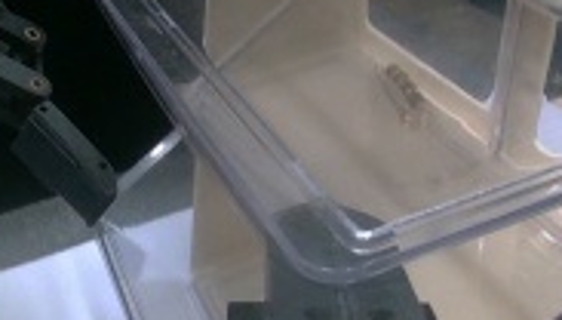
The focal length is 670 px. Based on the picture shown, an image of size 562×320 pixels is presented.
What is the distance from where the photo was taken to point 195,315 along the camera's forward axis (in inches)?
15.68

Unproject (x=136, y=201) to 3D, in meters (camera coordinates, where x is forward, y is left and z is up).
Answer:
(0.408, 0.089, -0.026)

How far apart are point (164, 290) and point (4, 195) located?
1.142 meters

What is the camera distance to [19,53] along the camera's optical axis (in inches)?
9.15

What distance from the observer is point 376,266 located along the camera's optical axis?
9.2cm

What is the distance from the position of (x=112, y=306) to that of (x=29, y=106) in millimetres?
228

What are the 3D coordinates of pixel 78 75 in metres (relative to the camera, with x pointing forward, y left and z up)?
(1.285, 0.388, 0.159)

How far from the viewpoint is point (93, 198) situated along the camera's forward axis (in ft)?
0.730

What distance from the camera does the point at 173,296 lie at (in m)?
0.412

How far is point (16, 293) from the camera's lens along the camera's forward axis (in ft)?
1.428

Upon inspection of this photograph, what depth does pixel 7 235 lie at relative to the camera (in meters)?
1.453

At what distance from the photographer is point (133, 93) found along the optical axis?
4.448 ft

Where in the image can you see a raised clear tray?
[409, 87]
